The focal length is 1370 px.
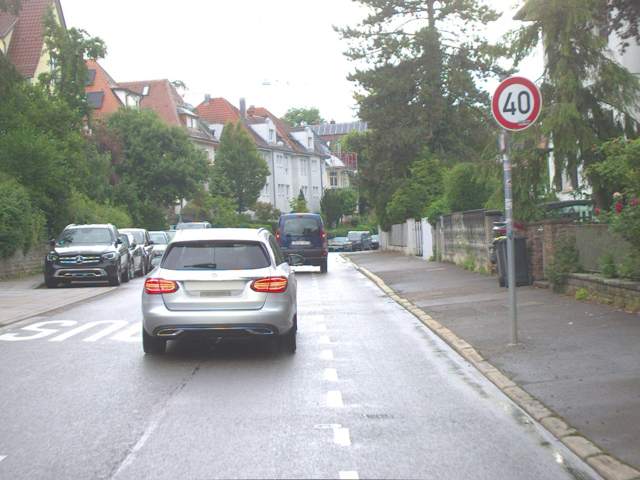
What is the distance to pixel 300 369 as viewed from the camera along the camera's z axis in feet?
45.5

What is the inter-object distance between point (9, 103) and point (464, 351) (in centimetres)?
3713

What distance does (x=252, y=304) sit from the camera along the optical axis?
14638 millimetres

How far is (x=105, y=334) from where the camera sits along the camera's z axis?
60.0 ft

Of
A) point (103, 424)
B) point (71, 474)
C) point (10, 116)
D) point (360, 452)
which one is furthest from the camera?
point (10, 116)

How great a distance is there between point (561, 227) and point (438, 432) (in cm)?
1375

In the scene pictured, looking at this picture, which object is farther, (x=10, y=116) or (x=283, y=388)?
(x=10, y=116)

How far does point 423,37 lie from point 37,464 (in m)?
54.6

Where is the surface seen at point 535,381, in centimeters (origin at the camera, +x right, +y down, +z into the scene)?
(188, 123, 1199)

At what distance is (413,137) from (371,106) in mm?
6287

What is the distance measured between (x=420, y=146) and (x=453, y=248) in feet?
70.3

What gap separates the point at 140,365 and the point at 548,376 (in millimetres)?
4425

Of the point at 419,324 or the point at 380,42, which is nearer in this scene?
the point at 419,324

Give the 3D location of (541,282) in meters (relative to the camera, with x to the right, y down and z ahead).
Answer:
(3.99, 0.75, 24.74)

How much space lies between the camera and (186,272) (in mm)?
14636

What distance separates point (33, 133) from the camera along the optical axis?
4515cm

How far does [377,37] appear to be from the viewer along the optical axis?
63.8 m

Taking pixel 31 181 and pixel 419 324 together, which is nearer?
pixel 419 324

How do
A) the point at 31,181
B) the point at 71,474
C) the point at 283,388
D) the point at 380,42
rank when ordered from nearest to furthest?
1. the point at 71,474
2. the point at 283,388
3. the point at 31,181
4. the point at 380,42

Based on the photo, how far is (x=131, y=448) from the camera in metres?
9.23

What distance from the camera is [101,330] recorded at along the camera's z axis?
61.8 feet

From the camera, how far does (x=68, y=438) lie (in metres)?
9.57

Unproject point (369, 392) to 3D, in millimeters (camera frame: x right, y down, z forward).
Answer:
(434, 1315, 11914)
